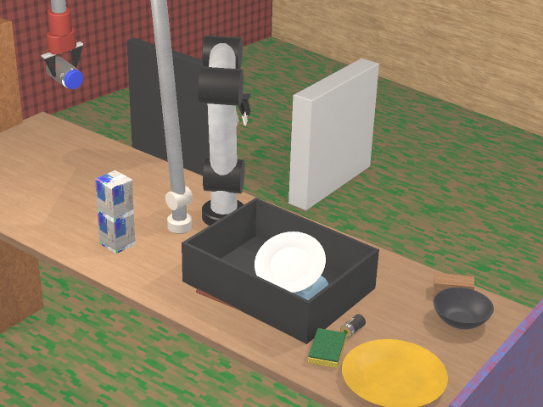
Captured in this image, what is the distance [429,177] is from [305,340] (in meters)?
2.485

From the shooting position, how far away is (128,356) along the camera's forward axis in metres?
3.485

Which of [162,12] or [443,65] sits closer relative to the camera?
[162,12]

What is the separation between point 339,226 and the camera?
4.278 m

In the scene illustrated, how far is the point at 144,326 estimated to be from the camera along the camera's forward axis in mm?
3638

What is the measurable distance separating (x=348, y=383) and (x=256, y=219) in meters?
0.667

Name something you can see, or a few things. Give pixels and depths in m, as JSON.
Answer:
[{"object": "plate", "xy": [394, 373], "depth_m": 2.249}, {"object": "battery", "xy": [353, 325], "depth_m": 2.358}]

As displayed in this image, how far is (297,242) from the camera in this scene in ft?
8.137

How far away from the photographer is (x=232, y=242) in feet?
8.716

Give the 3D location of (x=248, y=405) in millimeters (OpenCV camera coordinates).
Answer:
(-78, 676, 3282)

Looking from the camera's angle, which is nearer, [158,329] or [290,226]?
[290,226]

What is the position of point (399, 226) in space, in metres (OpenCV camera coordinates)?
(0.557, 0.102, 4.292)

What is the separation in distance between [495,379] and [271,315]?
0.567 meters

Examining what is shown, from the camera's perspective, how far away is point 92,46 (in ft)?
17.061

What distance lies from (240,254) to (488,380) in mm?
843

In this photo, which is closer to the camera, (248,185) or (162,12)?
(162,12)

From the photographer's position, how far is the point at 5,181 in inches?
117.13

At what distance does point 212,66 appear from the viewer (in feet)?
8.619
